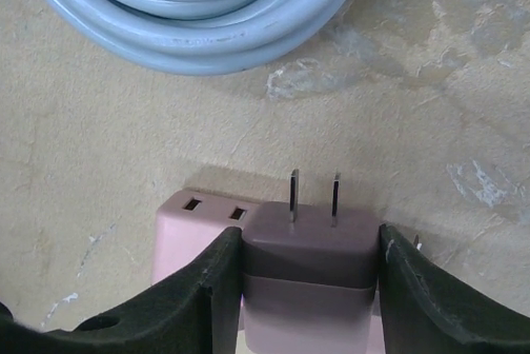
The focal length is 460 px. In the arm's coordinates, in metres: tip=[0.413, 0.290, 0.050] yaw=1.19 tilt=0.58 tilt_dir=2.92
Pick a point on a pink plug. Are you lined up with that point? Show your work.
Pink plug: at (311, 244)
Spot straight below the gripper: (311, 235)
Gap right in the image ~ 0.002 m
Gap up in the image ~ 0.005 m
Image right, in the arm's axes = (cos(yaw), sin(yaw)) = (cos(1.19), sin(1.19)) = (0.372, 0.928)
Image up, in the arm's axes = (-sin(yaw), cos(yaw)) = (-0.928, 0.372)
Move = gap right * image right + gap up * image up = 0.002 * (0.372, 0.928) + 0.005 * (-0.928, 0.372) = (-0.004, 0.004) m
New position = tip + move = (0.413, 0.290) + (-0.004, 0.004) = (0.409, 0.294) m
Distance to move = sqrt((-0.004)**2 + 0.004**2) = 0.006 m
Lined up (within 0.02 m)? 0.006 < 0.02, so yes
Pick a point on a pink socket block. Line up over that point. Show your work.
Pink socket block: at (190, 229)
Spot straight below the gripper: (311, 235)
Gap right in the image ~ -0.045 m
Gap up in the image ~ -0.004 m
Image right, in the arm's axes = (cos(yaw), sin(yaw)) = (cos(1.19), sin(1.19)) = (0.372, 0.928)
Image up, in the arm's axes = (-sin(yaw), cos(yaw)) = (-0.928, 0.372)
Move = gap right * image right + gap up * image up = -0.045 * (0.372, 0.928) + (-0.004) * (-0.928, 0.372) = (-0.013, -0.043) m
New position = tip + move = (0.413, 0.290) + (-0.013, -0.043) = (0.400, 0.247) m
Distance to move = sqrt((-0.013)**2 + (-0.043)**2) = 0.045 m
Already lined up (within 0.02 m)? 0.045 >= 0.02, so no
